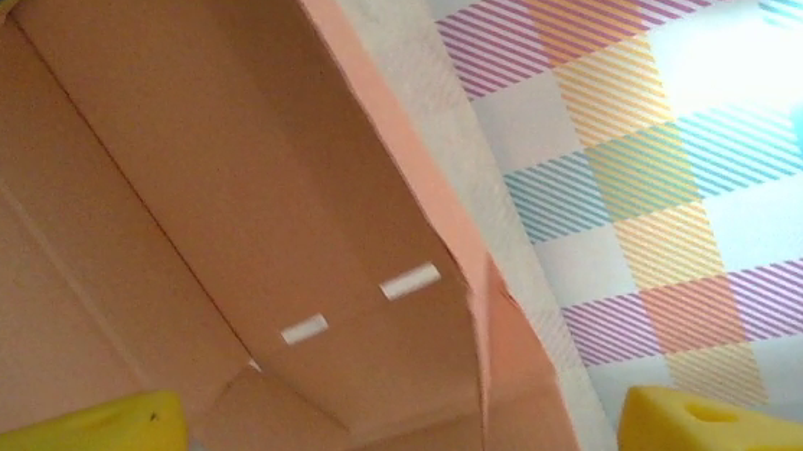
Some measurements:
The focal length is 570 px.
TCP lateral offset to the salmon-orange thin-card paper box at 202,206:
Left by 0.065 meters
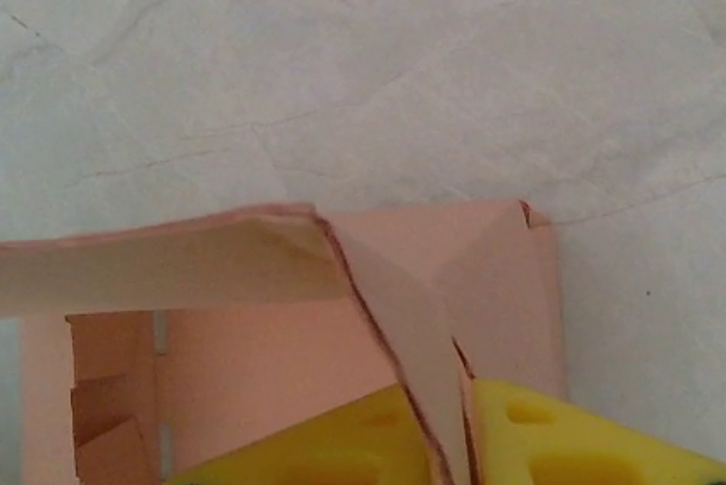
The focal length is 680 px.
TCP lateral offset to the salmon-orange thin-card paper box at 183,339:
Left by 0.096 meters
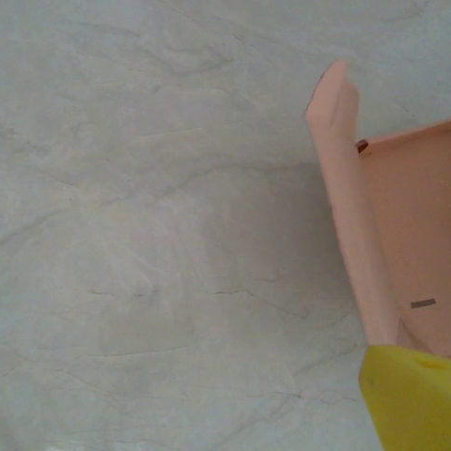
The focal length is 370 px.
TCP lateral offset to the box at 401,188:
Right by 0.206 meters
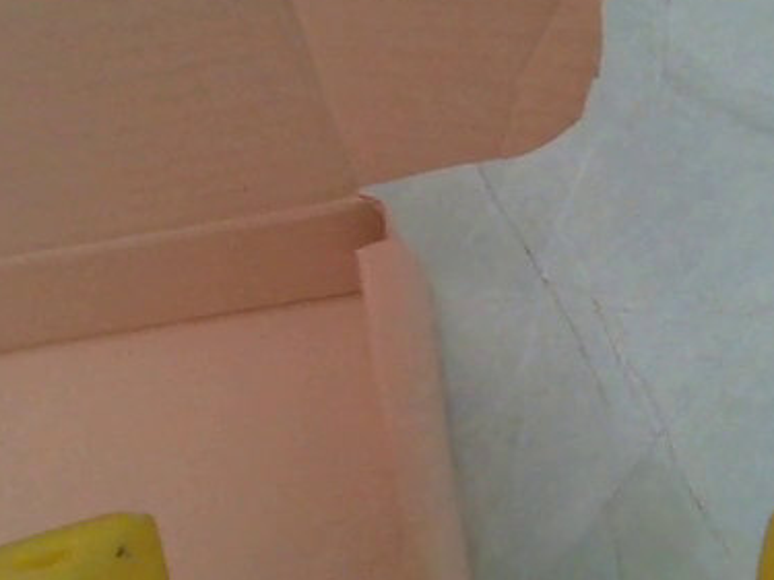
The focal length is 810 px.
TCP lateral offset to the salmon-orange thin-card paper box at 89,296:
Left by 0.069 meters
